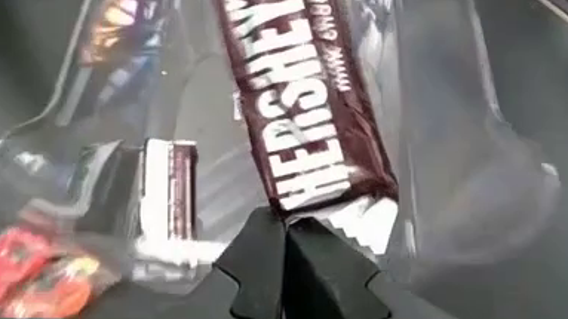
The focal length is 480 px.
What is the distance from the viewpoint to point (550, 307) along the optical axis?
23.3 centimetres

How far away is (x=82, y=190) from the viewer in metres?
0.26

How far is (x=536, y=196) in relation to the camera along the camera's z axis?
10.29 inches

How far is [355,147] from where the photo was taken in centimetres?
9.4

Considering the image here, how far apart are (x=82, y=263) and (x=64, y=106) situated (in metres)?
0.10

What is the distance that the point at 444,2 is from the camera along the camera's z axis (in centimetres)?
32.8

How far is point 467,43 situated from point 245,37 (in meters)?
0.25

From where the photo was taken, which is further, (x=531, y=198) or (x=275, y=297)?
(x=531, y=198)

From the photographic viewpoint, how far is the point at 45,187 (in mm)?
256

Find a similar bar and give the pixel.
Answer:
(168, 189)

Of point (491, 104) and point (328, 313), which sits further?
point (491, 104)

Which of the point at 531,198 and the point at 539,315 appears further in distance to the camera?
the point at 531,198

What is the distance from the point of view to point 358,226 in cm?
9.7

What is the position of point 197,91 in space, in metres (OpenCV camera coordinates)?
(-0.052, -0.041, 0.286)

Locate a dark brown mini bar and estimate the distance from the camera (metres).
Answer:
(297, 73), 0.095 metres

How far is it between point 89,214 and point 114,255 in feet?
0.09

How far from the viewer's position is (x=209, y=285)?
0.225ft

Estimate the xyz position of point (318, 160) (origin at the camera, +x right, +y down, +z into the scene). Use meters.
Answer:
(0.006, 0.000, 0.094)

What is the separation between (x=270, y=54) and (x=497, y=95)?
0.770 ft
